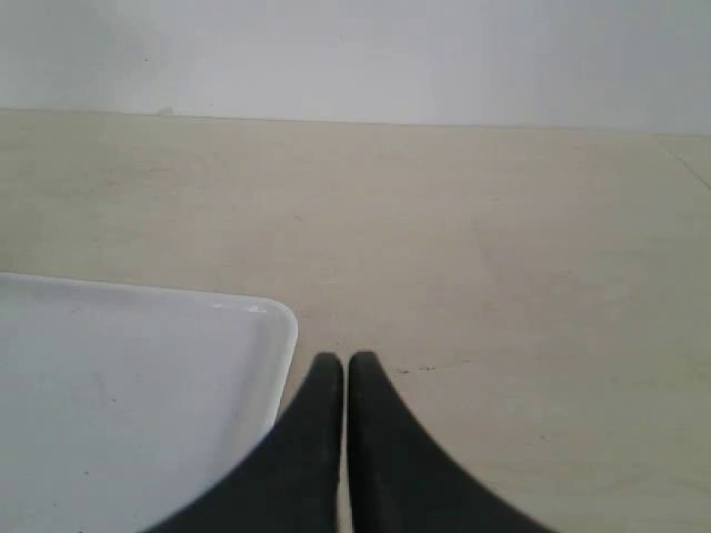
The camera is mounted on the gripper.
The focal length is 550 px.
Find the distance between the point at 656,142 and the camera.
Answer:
659 mm
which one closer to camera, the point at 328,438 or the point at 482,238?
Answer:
the point at 328,438
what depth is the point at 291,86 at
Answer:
658 mm
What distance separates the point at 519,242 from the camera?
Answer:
470 mm
